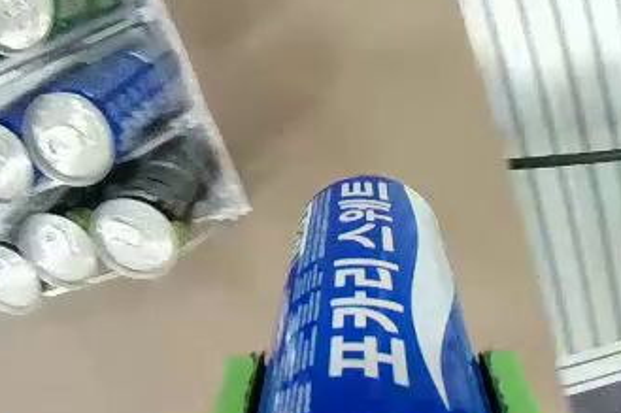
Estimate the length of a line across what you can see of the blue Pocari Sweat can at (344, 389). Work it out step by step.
Actual size ~ 4.2 cm
Opposite edges: (263, 389), (484, 389)
Size in pixels = 484 - 263 = 221 px
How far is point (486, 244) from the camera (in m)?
0.51
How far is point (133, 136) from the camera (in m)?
0.37
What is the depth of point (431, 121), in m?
0.48
